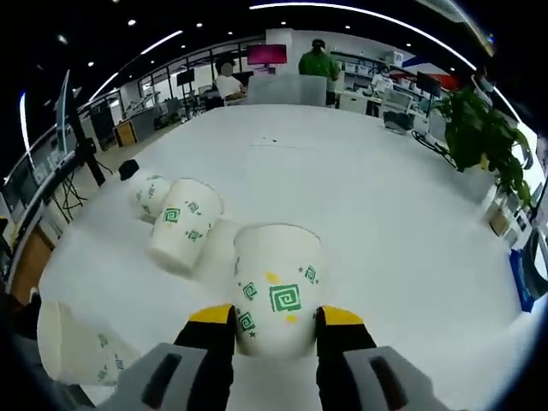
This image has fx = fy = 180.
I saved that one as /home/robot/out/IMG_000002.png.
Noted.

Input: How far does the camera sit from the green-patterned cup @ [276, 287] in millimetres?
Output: 94 millimetres.
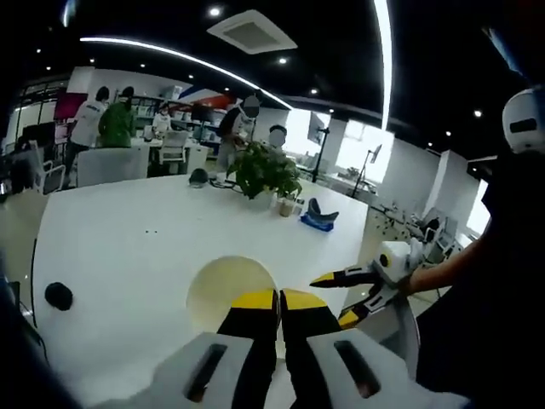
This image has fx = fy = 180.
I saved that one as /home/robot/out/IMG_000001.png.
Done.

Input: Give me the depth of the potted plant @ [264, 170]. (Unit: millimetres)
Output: 831 millimetres.
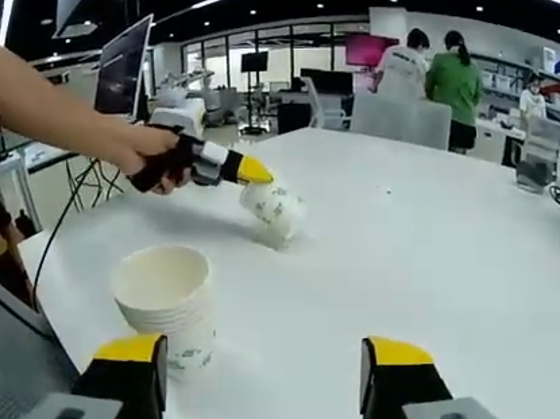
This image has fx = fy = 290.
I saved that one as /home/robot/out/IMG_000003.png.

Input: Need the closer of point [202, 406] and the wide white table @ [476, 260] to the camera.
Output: Point [202, 406].
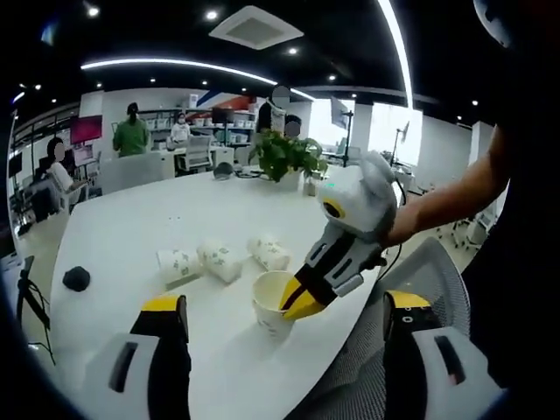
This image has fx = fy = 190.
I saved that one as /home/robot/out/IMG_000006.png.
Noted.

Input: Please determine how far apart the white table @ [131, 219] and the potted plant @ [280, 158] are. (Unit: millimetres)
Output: 668 millimetres.
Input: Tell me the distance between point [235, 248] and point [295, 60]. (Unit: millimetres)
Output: 4552 millimetres.
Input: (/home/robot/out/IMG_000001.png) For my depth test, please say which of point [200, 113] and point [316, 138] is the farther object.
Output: Point [200, 113].
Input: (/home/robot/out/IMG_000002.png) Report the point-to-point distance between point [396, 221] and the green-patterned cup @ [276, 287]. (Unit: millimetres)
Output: 214 millimetres.
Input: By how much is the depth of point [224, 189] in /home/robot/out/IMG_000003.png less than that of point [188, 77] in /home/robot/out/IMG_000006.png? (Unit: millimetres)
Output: 3016 millimetres.
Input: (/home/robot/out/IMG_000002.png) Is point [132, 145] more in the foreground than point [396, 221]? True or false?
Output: False.
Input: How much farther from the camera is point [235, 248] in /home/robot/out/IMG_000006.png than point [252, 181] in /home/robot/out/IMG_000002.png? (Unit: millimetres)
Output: 164 millimetres.
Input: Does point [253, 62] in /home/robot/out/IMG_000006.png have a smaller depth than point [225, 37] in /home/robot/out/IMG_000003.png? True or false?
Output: True.
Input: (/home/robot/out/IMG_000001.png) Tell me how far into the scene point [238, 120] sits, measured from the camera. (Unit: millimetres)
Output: 1572 millimetres.
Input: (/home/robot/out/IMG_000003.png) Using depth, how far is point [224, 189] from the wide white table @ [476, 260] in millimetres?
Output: 500 millimetres.
